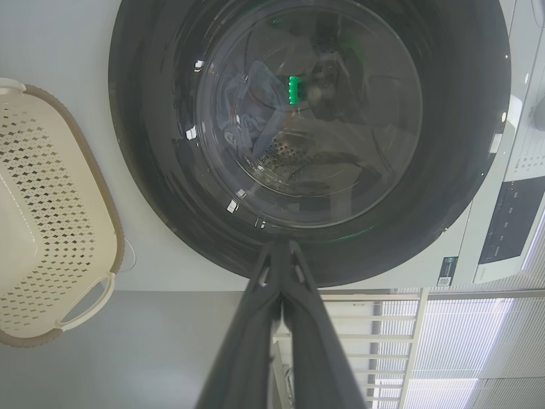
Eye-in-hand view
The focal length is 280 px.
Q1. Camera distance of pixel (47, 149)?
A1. 44 centimetres.

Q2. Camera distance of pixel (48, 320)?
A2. About 37 centimetres.

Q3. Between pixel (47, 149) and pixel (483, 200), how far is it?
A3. roughly 68 centimetres

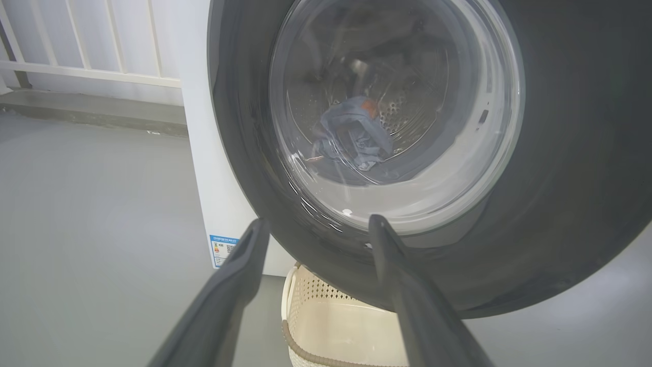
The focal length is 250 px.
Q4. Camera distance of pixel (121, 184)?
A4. 89 centimetres.

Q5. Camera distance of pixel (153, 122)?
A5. About 120 centimetres.

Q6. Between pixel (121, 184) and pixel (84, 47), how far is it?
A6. roughly 81 centimetres

